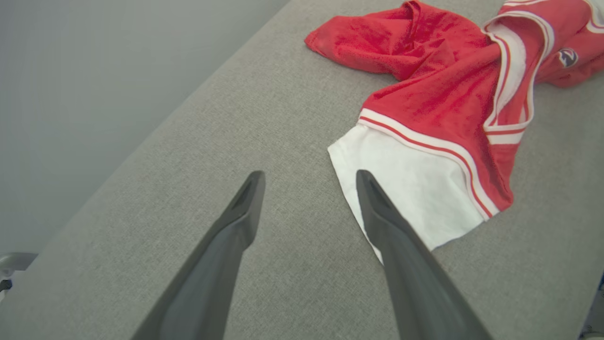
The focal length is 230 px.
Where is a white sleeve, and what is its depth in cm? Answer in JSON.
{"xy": [406, 189], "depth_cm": 21.1}
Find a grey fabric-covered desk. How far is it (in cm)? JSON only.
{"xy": [188, 155], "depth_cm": 27.6}
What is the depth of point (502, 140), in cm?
19.3
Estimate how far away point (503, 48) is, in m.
0.221
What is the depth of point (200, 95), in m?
0.332
